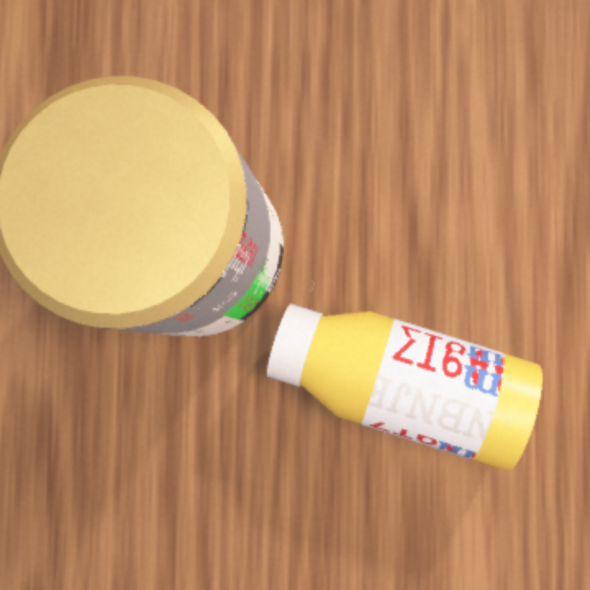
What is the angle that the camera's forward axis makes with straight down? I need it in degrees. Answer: approximately 7 deg
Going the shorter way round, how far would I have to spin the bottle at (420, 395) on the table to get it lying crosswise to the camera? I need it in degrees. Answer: approximately 18 deg
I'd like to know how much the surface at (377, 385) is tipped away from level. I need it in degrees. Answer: approximately 13 deg
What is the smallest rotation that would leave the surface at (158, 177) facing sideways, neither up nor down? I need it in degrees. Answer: approximately 90 deg
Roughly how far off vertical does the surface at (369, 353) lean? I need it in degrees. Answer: approximately 74 deg
